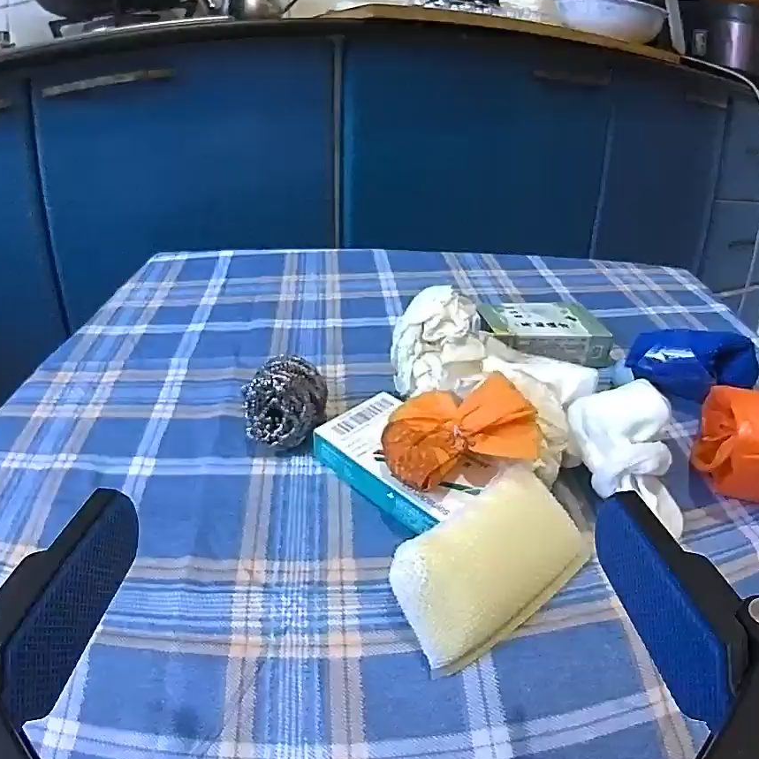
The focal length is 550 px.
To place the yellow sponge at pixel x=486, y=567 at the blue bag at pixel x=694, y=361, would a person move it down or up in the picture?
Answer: Up.
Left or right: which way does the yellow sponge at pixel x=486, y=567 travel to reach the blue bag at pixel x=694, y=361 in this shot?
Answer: Right.
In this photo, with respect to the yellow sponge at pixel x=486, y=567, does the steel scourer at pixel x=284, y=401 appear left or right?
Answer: Left.
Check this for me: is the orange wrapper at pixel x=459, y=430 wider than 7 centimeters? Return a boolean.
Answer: False
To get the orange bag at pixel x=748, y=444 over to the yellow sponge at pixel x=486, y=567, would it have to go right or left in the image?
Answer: Left.
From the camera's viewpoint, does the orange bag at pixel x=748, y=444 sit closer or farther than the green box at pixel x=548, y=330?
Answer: Closer.
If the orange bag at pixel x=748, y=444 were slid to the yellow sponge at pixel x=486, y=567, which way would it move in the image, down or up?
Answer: Down.
